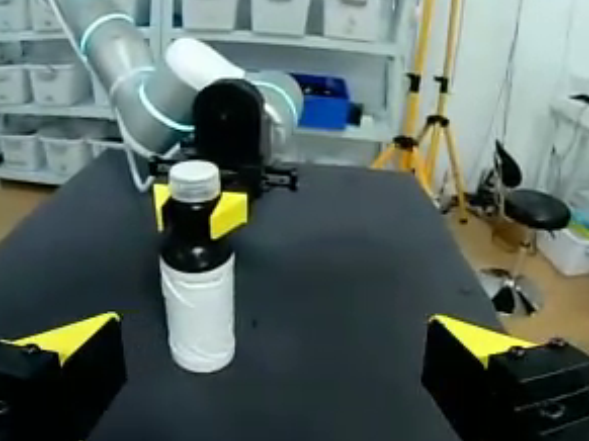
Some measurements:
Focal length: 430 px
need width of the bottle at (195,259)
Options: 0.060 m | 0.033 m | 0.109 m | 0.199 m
0.060 m
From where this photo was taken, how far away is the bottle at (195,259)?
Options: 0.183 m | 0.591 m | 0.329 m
0.329 m
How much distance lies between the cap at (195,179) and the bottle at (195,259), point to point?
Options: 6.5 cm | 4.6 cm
6.5 cm
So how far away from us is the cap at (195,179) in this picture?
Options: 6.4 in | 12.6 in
12.6 in
